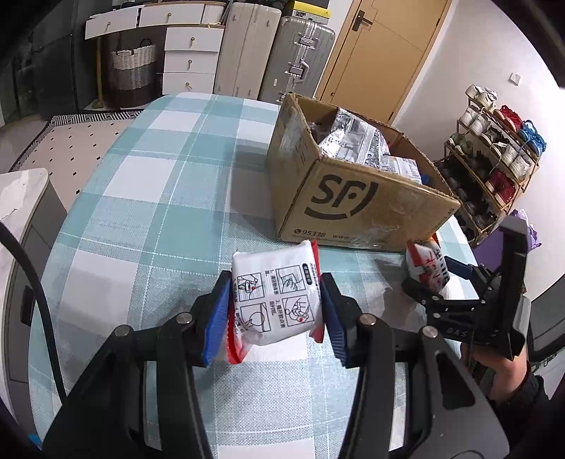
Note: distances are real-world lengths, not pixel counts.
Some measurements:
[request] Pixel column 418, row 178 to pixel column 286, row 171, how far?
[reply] approx. 18.0 centimeters
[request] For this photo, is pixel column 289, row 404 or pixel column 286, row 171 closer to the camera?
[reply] pixel column 289, row 404
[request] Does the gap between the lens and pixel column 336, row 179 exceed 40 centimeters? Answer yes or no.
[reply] no
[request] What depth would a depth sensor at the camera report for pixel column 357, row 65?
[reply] approx. 164.2 centimeters
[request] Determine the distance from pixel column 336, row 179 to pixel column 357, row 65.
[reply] approx. 225.2 centimeters
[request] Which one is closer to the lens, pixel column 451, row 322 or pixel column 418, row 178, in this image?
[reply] pixel column 451, row 322
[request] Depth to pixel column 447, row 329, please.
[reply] approx. 12.3 centimeters
